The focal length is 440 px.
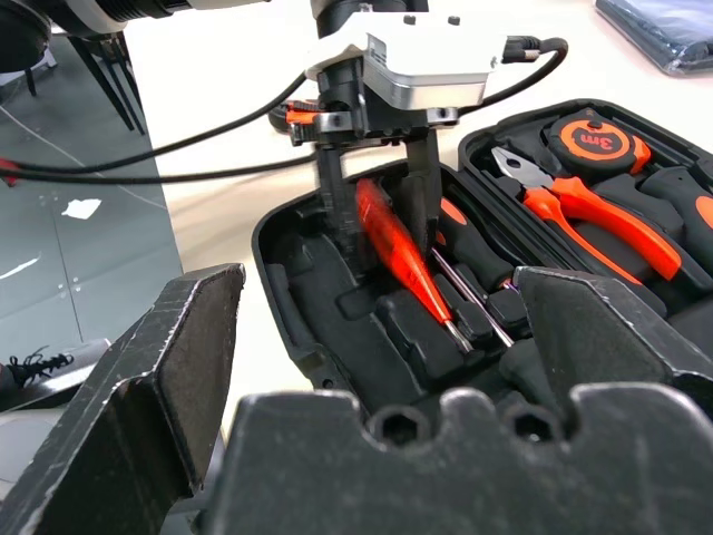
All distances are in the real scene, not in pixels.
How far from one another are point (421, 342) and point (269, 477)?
0.580 feet

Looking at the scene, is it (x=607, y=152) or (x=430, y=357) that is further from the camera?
(x=607, y=152)

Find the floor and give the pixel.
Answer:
[67, 224]

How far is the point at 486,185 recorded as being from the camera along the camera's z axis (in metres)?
0.274

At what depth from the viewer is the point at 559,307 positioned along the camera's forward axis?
0.083m

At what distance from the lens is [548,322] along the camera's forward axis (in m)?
0.089

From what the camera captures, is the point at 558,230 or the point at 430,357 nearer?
the point at 430,357

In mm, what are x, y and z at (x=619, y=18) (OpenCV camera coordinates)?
(254, -231, 413)

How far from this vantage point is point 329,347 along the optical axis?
0.766 ft

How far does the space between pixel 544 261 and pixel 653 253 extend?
61 mm

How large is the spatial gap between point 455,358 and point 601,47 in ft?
1.220

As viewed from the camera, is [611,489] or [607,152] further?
[607,152]

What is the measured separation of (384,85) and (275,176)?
181mm

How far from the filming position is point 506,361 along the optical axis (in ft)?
0.680

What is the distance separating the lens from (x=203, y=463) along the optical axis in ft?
0.224

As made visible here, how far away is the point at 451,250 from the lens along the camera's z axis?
25.4 cm

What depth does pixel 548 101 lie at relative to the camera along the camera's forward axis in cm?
35.5

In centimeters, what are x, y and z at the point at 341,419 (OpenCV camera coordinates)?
(-0.1, 1.8, 5.0)
